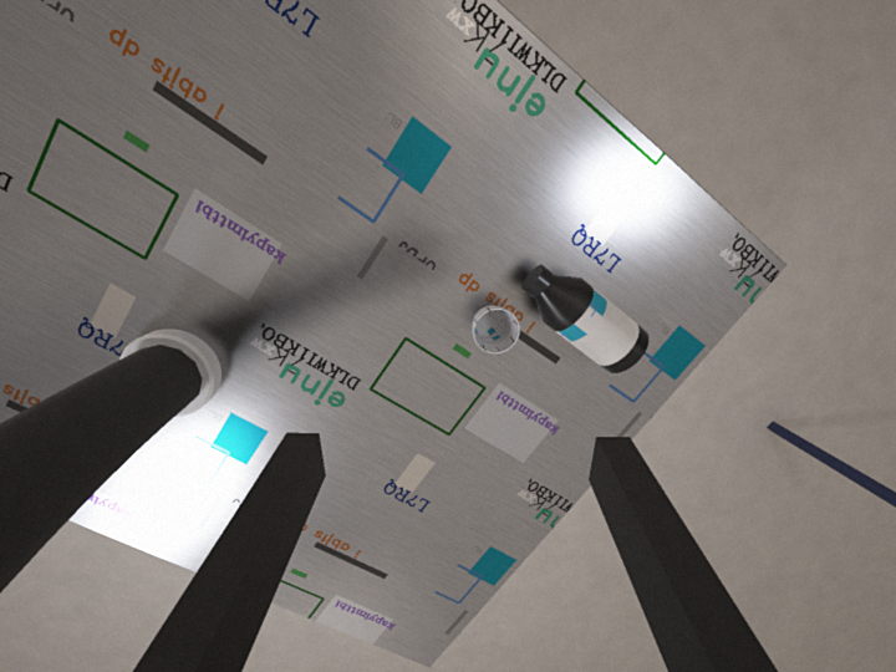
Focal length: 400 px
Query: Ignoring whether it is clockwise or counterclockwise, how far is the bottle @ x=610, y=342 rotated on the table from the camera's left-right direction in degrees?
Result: 37 deg.
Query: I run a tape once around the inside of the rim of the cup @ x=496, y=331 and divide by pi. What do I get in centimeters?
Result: 4.4 cm.
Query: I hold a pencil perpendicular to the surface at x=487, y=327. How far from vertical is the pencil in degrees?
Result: 1 deg.
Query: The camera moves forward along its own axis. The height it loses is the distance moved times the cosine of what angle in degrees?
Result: 18 deg.
